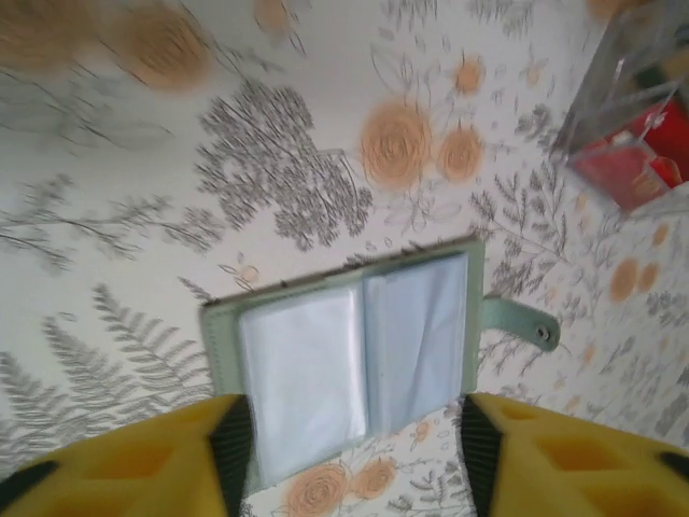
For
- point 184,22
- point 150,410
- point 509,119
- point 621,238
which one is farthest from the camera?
point 621,238

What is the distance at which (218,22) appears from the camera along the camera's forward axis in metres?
0.149

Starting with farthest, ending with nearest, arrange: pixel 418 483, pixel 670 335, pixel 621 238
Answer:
pixel 670 335
pixel 621 238
pixel 418 483

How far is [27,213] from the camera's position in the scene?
137 millimetres

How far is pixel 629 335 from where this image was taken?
1.237 ft

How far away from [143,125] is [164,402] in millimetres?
113

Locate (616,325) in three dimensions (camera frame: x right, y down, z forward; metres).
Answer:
(0.232, 0.058, 0.359)

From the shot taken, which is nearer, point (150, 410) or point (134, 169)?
point (134, 169)

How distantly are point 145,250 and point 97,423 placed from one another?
7.4 cm

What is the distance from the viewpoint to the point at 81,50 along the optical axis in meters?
0.132

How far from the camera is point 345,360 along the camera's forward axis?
0.210 m

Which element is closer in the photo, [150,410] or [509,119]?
[150,410]

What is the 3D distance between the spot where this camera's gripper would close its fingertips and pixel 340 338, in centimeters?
11.3

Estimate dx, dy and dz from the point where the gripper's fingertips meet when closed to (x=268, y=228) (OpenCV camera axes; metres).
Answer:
(-0.036, -0.047, 0.086)

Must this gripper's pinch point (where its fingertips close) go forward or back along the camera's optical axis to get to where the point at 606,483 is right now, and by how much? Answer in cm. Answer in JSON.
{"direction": "back", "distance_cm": 3.7}

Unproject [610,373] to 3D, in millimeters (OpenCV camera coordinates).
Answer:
(240, 104, 379)

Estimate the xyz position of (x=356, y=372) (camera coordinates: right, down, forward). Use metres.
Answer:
(0.004, 0.058, 0.216)

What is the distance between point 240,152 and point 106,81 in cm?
5.0

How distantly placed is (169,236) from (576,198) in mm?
256

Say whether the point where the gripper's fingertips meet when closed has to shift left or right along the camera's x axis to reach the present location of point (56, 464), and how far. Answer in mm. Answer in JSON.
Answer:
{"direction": "left", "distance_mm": 46}

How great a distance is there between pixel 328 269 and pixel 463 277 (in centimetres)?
8.5

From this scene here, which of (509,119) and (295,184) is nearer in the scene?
(295,184)

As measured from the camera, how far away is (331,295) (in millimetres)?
203

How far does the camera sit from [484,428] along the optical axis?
7.9cm

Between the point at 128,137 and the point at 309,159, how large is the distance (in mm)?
70

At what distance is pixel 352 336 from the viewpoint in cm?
20.9

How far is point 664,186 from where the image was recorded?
263 millimetres
